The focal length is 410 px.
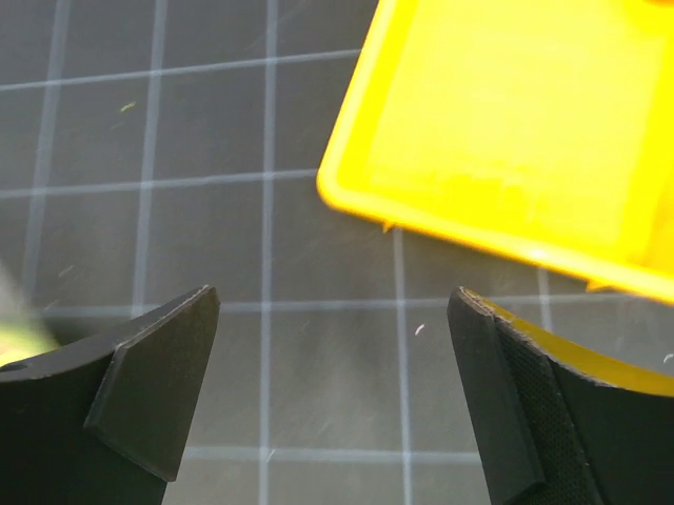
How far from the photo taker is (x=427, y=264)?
1.022ft

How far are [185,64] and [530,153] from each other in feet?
1.005

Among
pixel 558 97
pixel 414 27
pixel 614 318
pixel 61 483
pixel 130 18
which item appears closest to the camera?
pixel 61 483

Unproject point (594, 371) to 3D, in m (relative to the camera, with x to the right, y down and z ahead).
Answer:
(0.046, 0.021, 0.073)

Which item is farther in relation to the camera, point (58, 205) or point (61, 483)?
point (58, 205)

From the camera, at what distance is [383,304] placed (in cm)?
31.0

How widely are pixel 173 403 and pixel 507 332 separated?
8.7 cm

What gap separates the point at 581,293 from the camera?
29.4 centimetres

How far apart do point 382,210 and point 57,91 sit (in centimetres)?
34.0

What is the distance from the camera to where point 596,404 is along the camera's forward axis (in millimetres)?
66

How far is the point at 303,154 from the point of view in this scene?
0.341 meters

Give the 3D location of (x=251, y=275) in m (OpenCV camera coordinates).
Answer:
(-0.069, 0.018, 0.327)

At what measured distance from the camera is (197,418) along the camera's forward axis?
0.311 meters

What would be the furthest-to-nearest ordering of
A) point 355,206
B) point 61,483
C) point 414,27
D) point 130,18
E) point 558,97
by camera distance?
point 130,18 → point 414,27 → point 558,97 → point 355,206 → point 61,483

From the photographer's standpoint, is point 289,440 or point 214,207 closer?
point 289,440

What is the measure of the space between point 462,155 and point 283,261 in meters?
0.163

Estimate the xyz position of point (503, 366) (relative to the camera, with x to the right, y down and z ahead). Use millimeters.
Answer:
(41, 28, 102)

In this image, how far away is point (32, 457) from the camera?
0.204 ft

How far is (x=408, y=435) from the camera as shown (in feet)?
0.954

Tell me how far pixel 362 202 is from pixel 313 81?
150 mm

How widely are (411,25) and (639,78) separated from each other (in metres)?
0.185

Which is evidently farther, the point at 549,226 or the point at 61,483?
the point at 549,226

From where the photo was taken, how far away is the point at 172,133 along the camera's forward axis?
35.9cm
